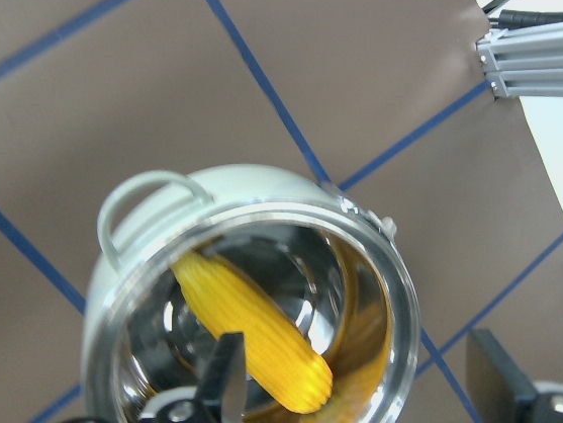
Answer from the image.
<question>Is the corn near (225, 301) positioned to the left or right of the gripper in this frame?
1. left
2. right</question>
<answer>1. left</answer>
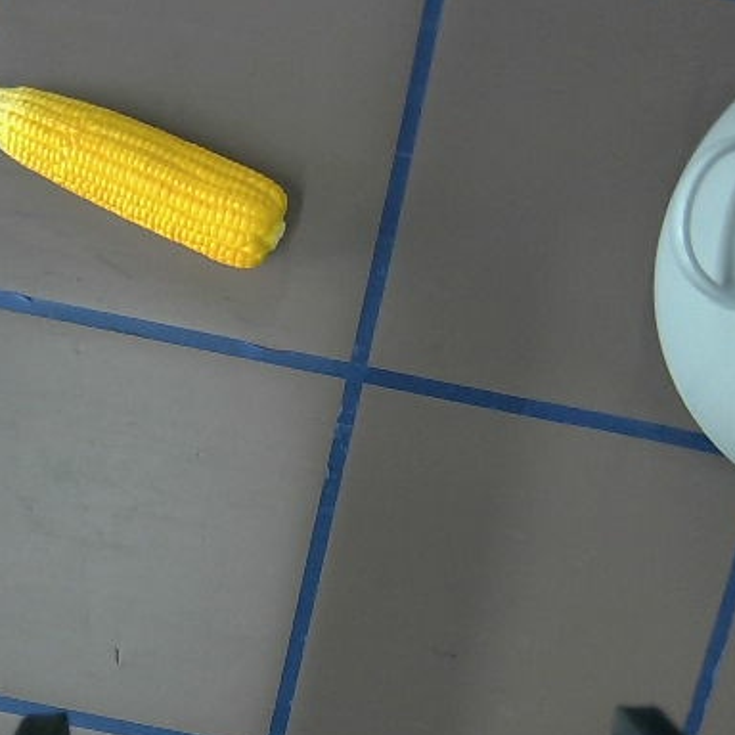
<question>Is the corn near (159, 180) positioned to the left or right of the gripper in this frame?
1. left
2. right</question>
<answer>1. left</answer>
